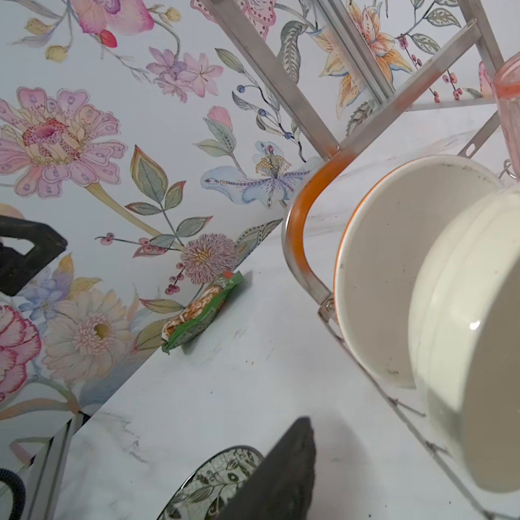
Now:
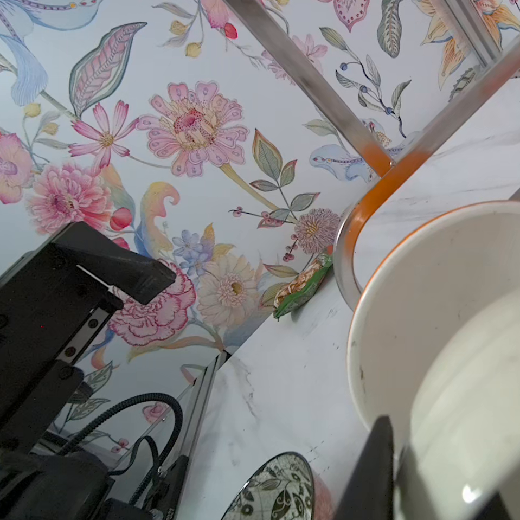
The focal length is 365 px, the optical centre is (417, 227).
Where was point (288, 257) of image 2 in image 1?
[172, 289]
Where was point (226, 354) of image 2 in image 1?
[84, 416]
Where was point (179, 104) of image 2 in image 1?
[32, 112]
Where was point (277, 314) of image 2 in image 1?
[166, 347]
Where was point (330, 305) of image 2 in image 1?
[235, 327]
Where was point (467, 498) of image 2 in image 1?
moved
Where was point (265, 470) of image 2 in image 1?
[195, 479]
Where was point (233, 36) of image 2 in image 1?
[111, 44]
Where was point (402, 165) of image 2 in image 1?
[348, 149]
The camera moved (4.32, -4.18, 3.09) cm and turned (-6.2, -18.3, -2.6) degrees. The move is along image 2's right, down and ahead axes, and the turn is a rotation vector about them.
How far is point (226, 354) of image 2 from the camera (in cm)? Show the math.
In image 1: (84, 416)
Lens distortion: small, but non-square pixels can throw off triangulation
Depth by eye ≈ 71.0 cm
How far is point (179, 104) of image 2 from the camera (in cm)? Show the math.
In image 1: (32, 112)
Lens distortion: small, but non-square pixels can throw off triangulation
Depth by eye ≈ 57.9 cm
